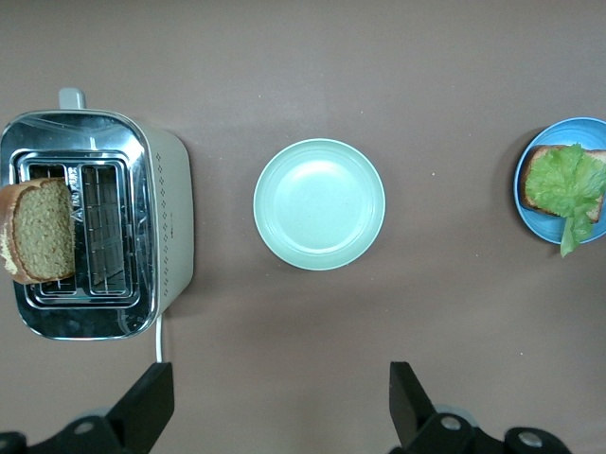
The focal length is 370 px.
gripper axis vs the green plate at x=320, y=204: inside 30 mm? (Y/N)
N.

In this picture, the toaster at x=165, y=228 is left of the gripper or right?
My answer: left.

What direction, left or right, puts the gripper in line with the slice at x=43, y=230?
The answer is left.

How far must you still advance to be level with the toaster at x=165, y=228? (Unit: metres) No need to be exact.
That'd be 0.26 m.

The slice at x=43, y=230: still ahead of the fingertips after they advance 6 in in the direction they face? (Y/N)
Y.

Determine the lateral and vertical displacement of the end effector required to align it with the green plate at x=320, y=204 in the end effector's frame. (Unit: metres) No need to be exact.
It's 0.03 m right and 0.07 m up in the gripper's frame.

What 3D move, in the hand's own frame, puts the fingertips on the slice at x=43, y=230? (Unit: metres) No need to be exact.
In the end effector's frame, the offset from the fingertips to the slice at x=43, y=230 is 0.25 m left, 0.05 m up and 0.21 m forward.

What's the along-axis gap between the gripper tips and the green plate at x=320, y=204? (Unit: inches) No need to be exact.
16 in more.

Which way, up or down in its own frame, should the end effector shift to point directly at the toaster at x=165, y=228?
For pointing at the toaster at x=165, y=228, the required vertical shift in the end effector's frame is up.

